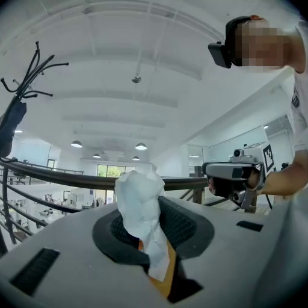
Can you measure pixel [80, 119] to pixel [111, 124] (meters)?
1.76

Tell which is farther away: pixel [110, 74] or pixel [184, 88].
pixel [184, 88]

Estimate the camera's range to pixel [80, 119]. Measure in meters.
3.92

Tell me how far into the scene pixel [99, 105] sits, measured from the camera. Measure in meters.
3.43

